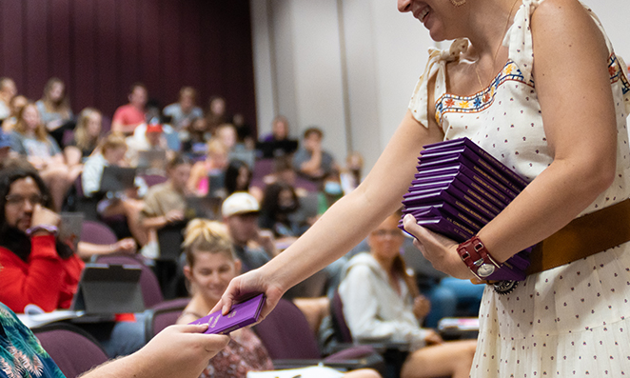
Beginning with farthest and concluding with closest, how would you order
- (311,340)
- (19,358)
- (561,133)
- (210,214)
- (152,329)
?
1. (210,214)
2. (311,340)
3. (152,329)
4. (19,358)
5. (561,133)

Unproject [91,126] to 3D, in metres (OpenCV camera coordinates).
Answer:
(-2.48, -0.70, 8.44)

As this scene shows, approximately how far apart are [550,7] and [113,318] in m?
2.53

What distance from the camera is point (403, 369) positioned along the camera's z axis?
11.6 feet

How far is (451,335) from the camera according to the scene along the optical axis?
3835mm

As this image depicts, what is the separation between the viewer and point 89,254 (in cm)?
483

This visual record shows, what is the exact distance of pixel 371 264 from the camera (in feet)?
12.6

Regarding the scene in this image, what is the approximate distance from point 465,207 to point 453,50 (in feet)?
1.27

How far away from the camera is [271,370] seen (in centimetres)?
272

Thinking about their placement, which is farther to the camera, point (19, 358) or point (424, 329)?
point (424, 329)

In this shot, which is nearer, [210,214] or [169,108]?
[210,214]

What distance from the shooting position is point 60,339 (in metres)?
2.32

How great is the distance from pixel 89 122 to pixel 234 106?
392cm

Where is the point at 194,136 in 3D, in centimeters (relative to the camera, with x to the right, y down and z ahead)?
(-157, -69, 987)

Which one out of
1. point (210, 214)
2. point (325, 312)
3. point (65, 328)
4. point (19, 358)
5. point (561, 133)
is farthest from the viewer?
point (210, 214)

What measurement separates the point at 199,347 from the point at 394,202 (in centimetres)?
42

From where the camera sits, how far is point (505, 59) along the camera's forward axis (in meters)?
1.15

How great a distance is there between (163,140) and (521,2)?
25.6ft

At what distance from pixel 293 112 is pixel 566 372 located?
9.96 m

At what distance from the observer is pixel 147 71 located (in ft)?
37.7

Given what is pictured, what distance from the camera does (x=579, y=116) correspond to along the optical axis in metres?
1.01

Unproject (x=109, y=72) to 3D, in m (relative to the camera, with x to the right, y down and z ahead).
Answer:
(-3.02, -1.71, 11.14)

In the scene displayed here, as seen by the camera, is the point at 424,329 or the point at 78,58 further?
the point at 78,58
